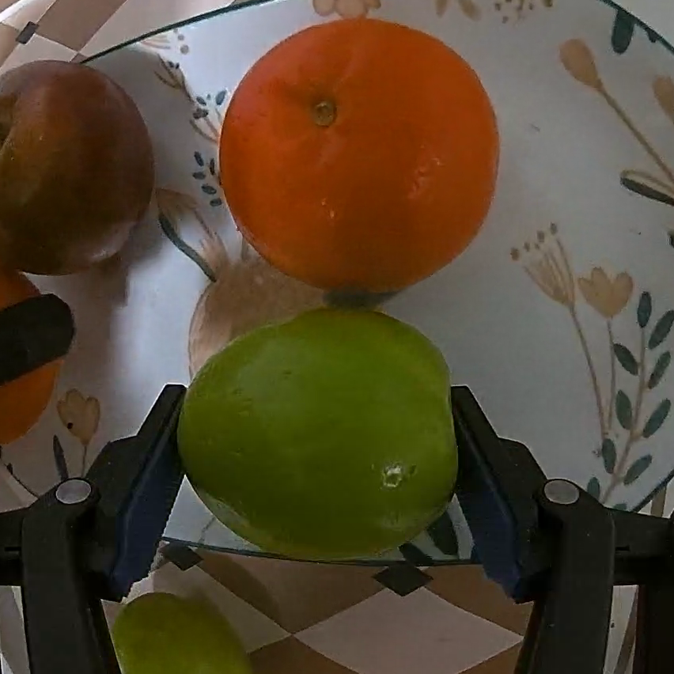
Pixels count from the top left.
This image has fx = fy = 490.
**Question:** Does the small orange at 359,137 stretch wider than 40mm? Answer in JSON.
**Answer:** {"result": true}

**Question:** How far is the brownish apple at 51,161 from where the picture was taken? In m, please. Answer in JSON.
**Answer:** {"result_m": 0.110}

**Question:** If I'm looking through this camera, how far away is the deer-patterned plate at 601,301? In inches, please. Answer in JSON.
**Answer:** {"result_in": 4.6}

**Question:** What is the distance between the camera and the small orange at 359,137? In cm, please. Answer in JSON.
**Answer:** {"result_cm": 9.0}

